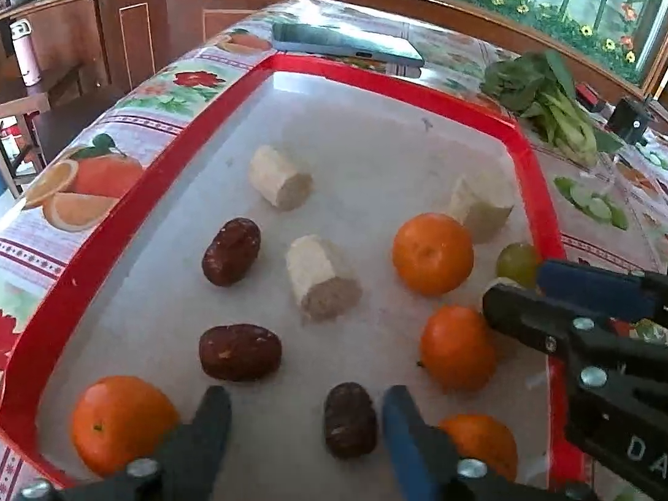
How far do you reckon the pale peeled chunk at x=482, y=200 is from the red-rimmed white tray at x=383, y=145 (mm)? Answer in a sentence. The pale peeled chunk at x=482, y=200 and the red-rimmed white tray at x=383, y=145 sit about 89 mm from each other.
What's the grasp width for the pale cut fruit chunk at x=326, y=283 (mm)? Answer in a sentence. For the pale cut fruit chunk at x=326, y=283, the width is 23 mm.
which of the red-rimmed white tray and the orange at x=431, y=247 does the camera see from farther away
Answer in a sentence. Depth comparison of the red-rimmed white tray and the orange at x=431, y=247: the farther is the red-rimmed white tray.
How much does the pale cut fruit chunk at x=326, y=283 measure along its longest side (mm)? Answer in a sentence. At full length, the pale cut fruit chunk at x=326, y=283 measures close to 34 mm.
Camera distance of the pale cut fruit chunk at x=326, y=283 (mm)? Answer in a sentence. The distance between the lens and the pale cut fruit chunk at x=326, y=283 is 136 mm.
